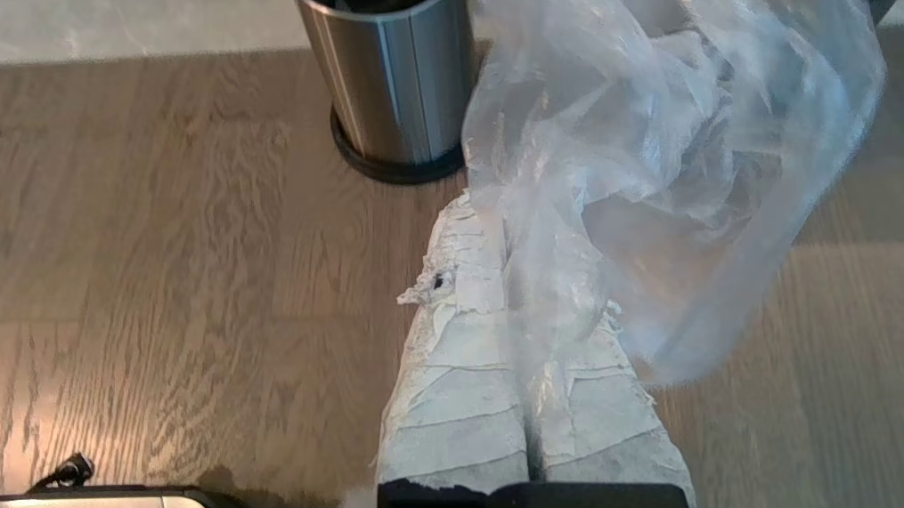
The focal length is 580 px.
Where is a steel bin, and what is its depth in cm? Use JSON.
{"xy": [386, 38], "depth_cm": 56.5}
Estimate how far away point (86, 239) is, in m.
0.80
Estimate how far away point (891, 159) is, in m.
0.79
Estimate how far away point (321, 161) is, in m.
0.82
